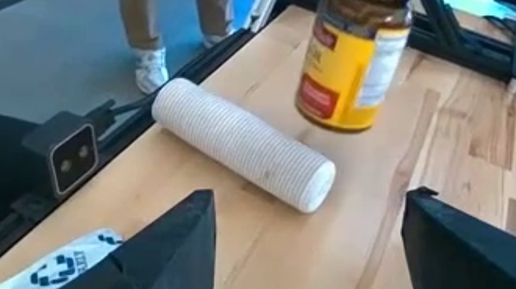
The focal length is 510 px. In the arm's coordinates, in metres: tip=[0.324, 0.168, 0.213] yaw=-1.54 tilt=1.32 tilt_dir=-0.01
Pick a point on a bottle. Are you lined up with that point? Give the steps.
Bottle: at (354, 39)
Going straight down, the gripper lands: below the image
Offset right in the image ≈ 0.062 m
Offset up in the image ≈ 0.257 m
Image right, in the arm's axes = (cos(yaw), sin(yaw)) = (cos(-1.54), sin(-1.54)) = (0.031, -1.000)
Image up, in the arm's axes = (-sin(yaw), cos(yaw)) = (1.000, 0.031)
Move = offset right · image right + offset up · image up = 0.062 · (0.031, -1.000) + 0.257 · (1.000, 0.031) = (0.259, -0.054) m
Target = tip + move = (0.324, 0.168) + (0.259, -0.054) = (0.583, 0.114) m
Length of the move = √(0.259² + (-0.054)²) = 0.265 m
Lined up (within 0.02 m)? 0.265 ≥ 0.02, so no
